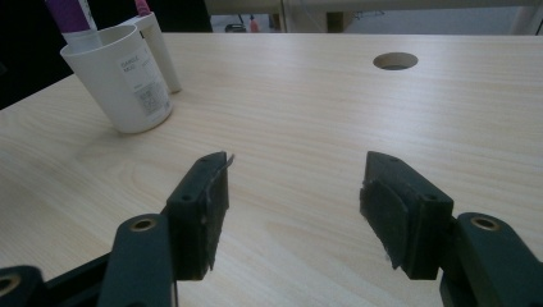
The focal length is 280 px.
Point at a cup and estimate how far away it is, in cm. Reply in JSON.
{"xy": [118, 73], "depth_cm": 26.7}
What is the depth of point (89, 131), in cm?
34.3
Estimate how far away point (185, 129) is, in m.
0.30
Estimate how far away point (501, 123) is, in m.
0.22
